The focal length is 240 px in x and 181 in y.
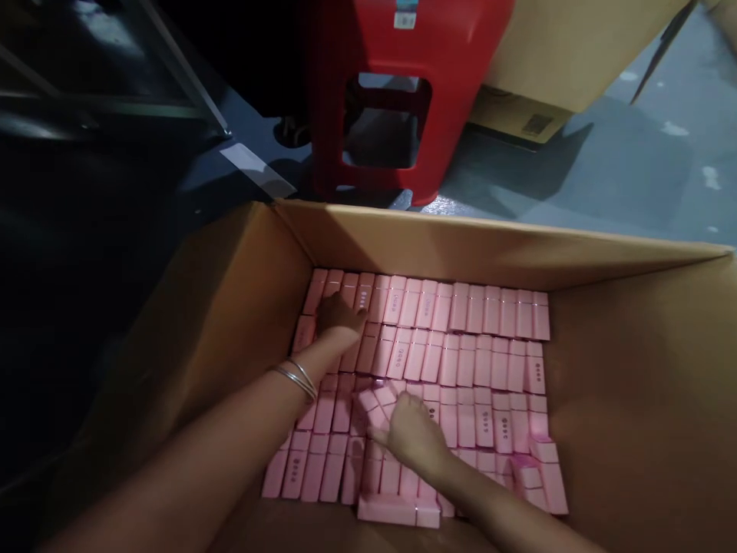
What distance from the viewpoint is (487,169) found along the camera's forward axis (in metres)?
0.791

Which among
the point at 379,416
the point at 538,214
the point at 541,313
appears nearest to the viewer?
the point at 379,416

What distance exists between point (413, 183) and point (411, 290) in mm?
419

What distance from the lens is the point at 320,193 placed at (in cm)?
72.1

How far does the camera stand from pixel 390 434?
0.321 m

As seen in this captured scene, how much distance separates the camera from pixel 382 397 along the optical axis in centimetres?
38.9

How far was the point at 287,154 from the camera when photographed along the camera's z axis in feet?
2.604

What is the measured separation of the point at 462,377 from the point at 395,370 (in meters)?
0.124

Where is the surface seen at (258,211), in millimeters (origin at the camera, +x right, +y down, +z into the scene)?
(-108, -83, 231)

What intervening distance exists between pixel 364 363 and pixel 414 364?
0.312 ft

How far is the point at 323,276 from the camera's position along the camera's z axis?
1.501 ft

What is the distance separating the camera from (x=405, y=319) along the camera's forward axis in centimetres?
44.1

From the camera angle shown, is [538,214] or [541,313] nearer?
[541,313]

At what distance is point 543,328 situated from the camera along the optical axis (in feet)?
1.463

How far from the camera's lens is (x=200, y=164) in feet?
2.486

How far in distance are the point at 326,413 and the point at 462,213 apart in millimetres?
752

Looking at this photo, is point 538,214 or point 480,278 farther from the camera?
point 538,214

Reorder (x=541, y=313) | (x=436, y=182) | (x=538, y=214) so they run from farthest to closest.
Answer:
1. (x=538, y=214)
2. (x=436, y=182)
3. (x=541, y=313)

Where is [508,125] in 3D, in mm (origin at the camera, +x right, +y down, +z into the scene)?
(440, -630, 771)

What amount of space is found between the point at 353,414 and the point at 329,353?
231 millimetres

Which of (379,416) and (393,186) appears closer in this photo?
(379,416)

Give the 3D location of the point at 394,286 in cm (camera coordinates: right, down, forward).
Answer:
(4.9, 2.6, 45.8)

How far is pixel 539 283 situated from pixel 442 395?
0.310 m
